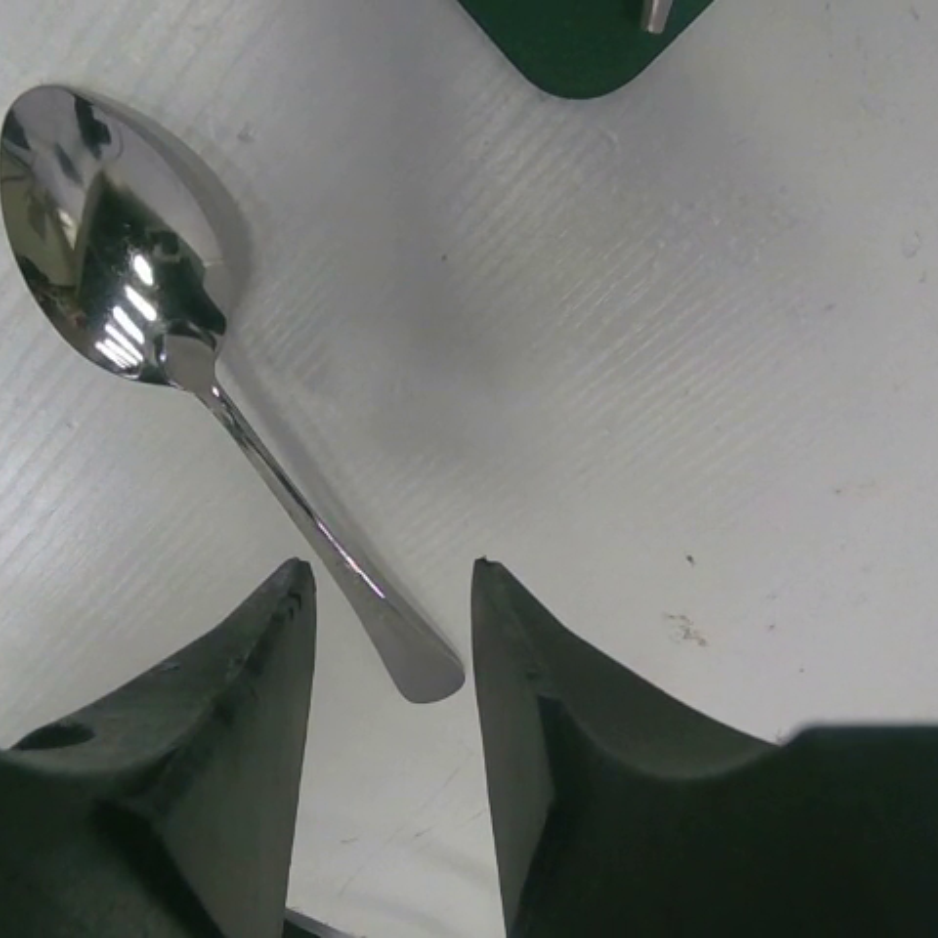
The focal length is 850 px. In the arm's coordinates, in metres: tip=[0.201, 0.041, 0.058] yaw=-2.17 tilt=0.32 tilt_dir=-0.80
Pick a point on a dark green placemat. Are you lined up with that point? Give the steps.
Dark green placemat: pixel (573, 43)
Where the gripper would land: (381, 443)
Error right in the picture ≈ 0.035 m
Error up in the picture ≈ 0.081 m
Picture right, in the arm's axes = (cos(yaw), sin(yaw)) = (cos(-2.17), sin(-2.17)) = (-0.564, -0.826)
Picture up, in the arm's axes = (-sin(yaw), cos(yaw)) = (0.826, -0.564)
Move = error right × picture right + error up × picture up = 0.035 × (-0.564, -0.826) + 0.081 × (0.826, -0.564) = (0.047, -0.075) m
New position = tip + move = (0.201, 0.041) + (0.047, -0.075) = (0.248, -0.034) m
Length of the move = √(0.047² + (-0.075)²) = 0.089 m
Lined up (within 0.02 m)? 0.089 ≥ 0.02, so no
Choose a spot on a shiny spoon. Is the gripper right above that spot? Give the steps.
Shiny spoon: pixel (120, 213)
Where the gripper would land: (381, 443)
Error right in the picture ≈ -0.047 m
Error up in the picture ≈ 0.054 m
Picture right, in the arm's axes = (cos(yaw), sin(yaw)) = (cos(-2.17), sin(-2.17)) = (-0.564, -0.826)
Picture up, in the arm's axes = (-sin(yaw), cos(yaw)) = (0.826, -0.564)
Move = error right × picture right + error up × picture up = -0.047 × (-0.564, -0.826) + 0.054 × (0.826, -0.564) = (0.071, 0.008) m
New position = tip + move = (0.201, 0.041) + (0.071, 0.008) = (0.272, 0.049) m
Length of the move = √(0.071² + 0.008²) = 0.071 m
Lined up (within 0.02 m)? 0.071 ≥ 0.02, so no
